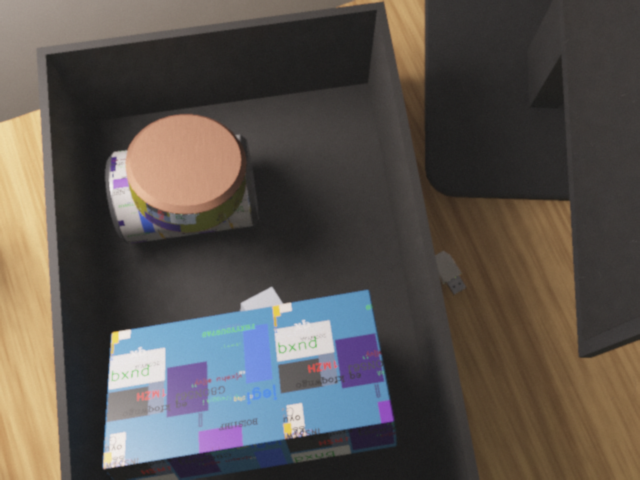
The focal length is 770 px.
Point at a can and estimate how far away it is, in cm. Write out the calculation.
Pixel: (186, 173)
Edge pixels: (126, 173), (245, 173)
Size in pixels = 245 - 126 = 119 px
True size: about 8.2 cm
Distance = focal length * true size / size in pixels = 770 * 8.2 / 119 = 53.1 cm
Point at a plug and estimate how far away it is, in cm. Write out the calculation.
Pixel: (449, 272)
Edge pixels: (437, 254), (459, 291)
Size in pixels = sqrt((459 - 437)^2 + (291 - 254)^2) = 43 px
True size: about 3.5 cm
Distance = focal length * true size / size in pixels = 770 * 3.5 / 43 = 62.7 cm
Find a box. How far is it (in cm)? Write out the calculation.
Pixel: (247, 391)
Edge pixels: (106, 413), (383, 367)
Size in pixels = sqrt((383 - 106)^2 + (413 - 367)^2) = 281 px
True size: about 17.7 cm
Distance = focal length * true size / size in pixels = 770 * 17.7 / 281 = 48.5 cm
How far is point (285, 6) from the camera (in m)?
1.000
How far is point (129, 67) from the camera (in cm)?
59.8
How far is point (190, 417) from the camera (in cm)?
47.5
